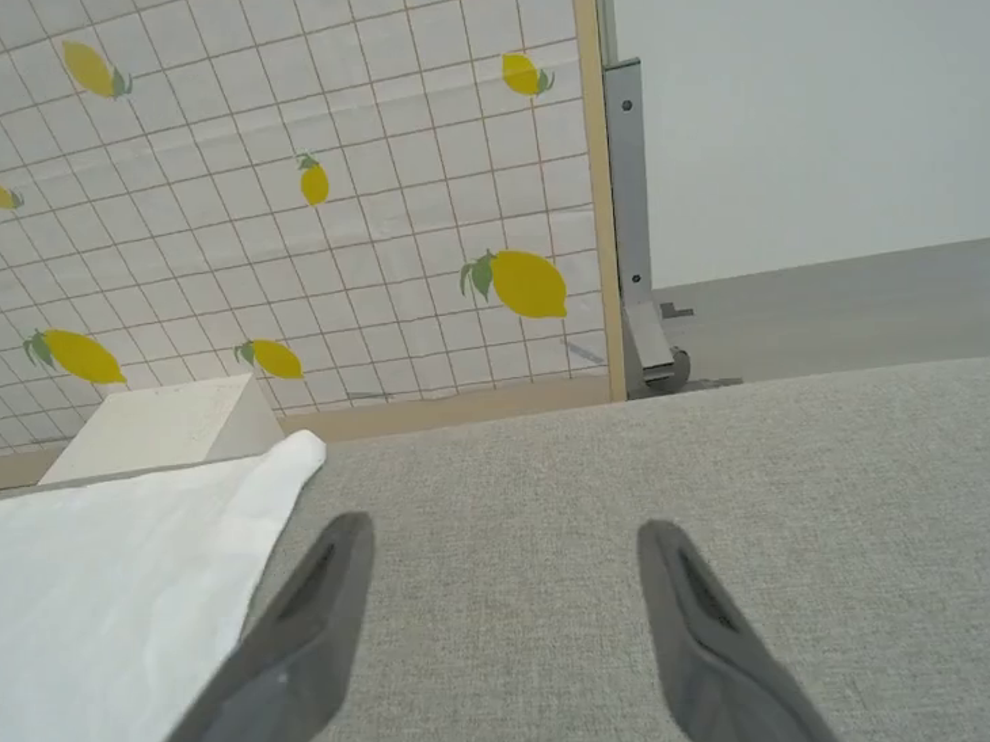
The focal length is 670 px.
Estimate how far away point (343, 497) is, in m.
0.30
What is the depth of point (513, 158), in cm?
67.5
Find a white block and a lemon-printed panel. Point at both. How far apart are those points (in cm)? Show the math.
White block: pixel (168, 422), depth ≈ 82.3 cm
Lemon-printed panel: pixel (155, 191), depth ≈ 72.2 cm
Offset across the image ≈ 24.6 cm
Depth offset = 82.3 - 72.2 = 10.1 cm
Distance = √(offset across the image² + depth offset²) = √(24.6² + 10.1²) = 26.6 cm
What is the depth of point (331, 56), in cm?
62.5
